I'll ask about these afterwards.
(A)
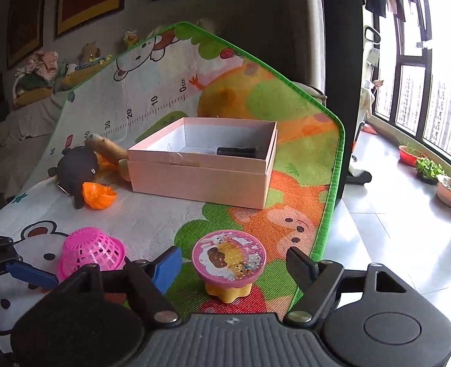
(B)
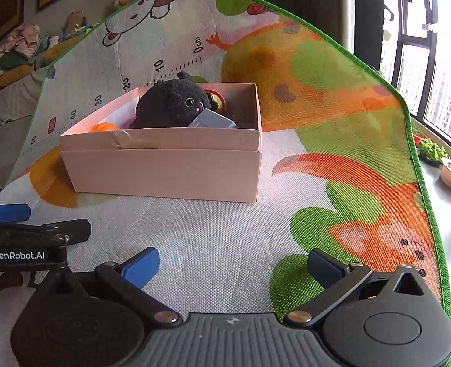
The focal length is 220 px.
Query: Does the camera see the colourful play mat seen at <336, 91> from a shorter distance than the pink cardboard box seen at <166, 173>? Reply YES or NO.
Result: NO
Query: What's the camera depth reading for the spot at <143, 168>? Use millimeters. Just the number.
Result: 182
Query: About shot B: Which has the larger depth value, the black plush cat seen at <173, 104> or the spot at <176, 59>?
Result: spot at <176, 59>
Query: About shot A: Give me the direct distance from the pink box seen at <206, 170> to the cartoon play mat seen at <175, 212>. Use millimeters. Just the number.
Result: 66
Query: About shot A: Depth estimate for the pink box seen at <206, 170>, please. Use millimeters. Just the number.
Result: 271
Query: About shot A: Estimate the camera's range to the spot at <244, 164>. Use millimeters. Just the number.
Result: 258
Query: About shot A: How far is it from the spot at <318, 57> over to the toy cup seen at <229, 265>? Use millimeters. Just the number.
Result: 780
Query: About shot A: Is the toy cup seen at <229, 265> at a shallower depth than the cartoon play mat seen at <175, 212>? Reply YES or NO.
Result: YES
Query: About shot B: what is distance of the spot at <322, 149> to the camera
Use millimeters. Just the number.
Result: 273
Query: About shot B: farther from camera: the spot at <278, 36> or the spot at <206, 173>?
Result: spot at <278, 36>
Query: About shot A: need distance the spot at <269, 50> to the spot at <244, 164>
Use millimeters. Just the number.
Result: 977
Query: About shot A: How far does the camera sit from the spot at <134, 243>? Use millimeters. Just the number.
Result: 231
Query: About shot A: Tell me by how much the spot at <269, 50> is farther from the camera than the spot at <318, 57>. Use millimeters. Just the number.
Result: 314
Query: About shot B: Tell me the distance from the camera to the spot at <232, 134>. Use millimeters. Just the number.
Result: 159
